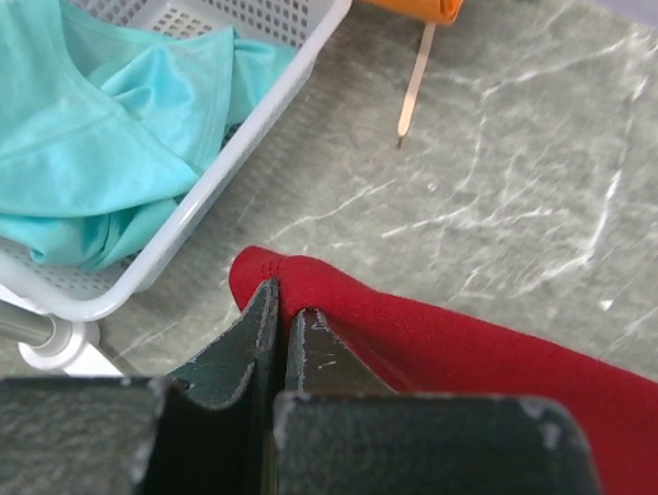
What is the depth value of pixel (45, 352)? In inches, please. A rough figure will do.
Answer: 15 in
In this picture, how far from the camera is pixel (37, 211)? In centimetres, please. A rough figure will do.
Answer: 33 cm
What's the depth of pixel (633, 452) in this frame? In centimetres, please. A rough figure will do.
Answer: 20 cm
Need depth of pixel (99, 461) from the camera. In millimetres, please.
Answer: 30 mm
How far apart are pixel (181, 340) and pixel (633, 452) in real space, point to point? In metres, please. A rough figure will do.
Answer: 0.33 m
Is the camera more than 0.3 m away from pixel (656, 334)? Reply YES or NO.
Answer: YES
